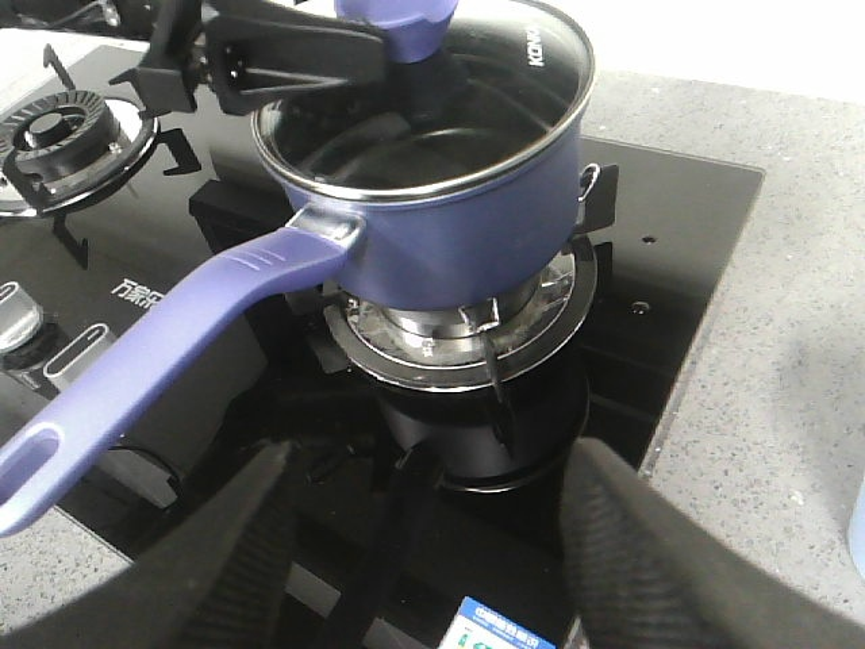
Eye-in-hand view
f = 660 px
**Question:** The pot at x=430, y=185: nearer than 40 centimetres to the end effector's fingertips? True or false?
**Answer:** True

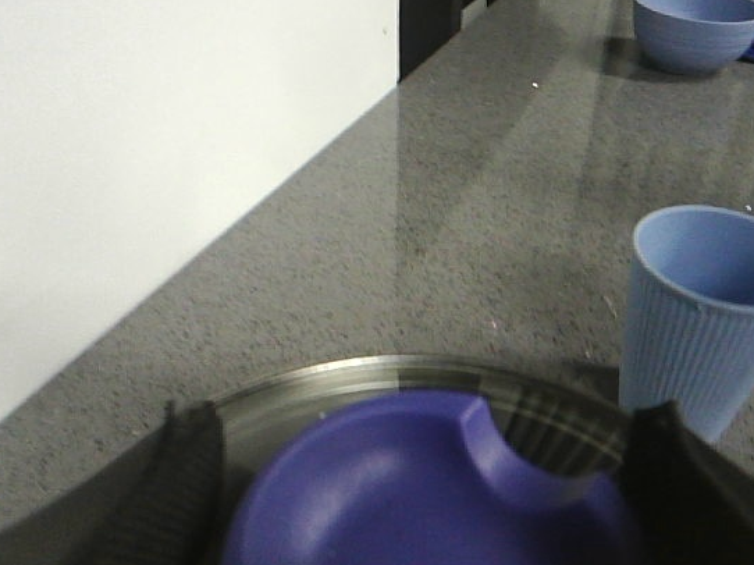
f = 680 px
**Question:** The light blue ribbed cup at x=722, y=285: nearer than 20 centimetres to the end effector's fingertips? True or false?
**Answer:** False

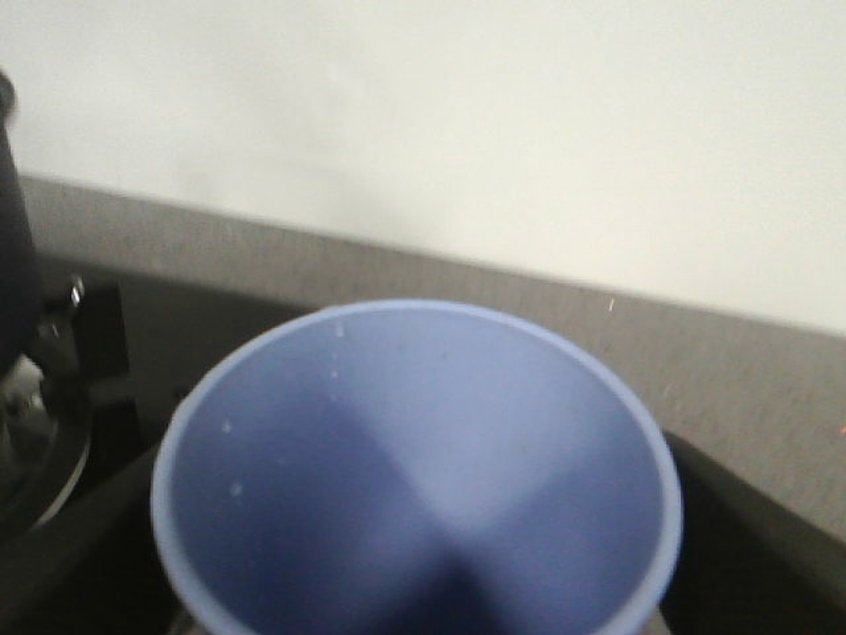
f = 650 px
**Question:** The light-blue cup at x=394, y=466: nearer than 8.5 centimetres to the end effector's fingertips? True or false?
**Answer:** True

